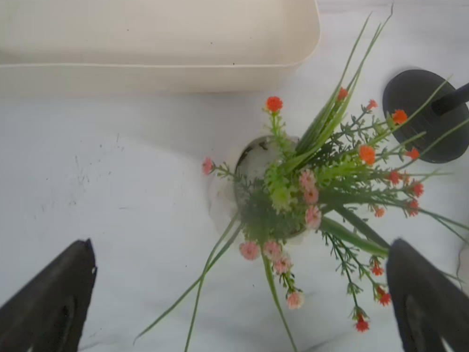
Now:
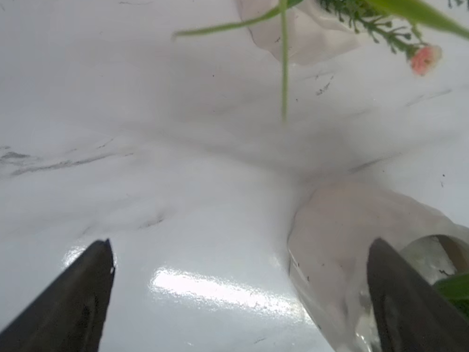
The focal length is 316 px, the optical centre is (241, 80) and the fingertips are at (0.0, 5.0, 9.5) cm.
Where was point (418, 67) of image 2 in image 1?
[292, 304]
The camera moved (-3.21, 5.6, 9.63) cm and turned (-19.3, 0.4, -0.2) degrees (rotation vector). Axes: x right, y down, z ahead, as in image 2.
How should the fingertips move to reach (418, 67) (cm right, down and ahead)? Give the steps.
In image 1: (292, 304)
Lens distortion: small
Corrected for the turn = (292, 304) rotated by (19.3, -0.4, 0.2) degrees = (282, 171)
Shift in x = 282 - 418 = -136 px
Pixels from centre = 282 - 241 = 41 px
Depth = (focal length · move right - pixels from centre · move ahead) / shift = (316 · (-3.21) - 41 · 9.63) / (-136) = (-1014.36 - 394.83) / (-136) = -1409.19 / (-136) = 10.4 cm
Right of the camera = (x - centre x) · depth / focal length = (418 - 241) · 10.4 / 316 = 5.8 cm
Down from the camera = (y - centre y) · depth / focal length = (67 - 80) · 10.4 / 316 = -0.4 cm
Offset = (right, down, depth) - fingertips = (5.8, -0.4, 10.4) - (0.0, 5.0, 9.5) = (5.8, -5.4, 0.9) cm
Between the fingers? no
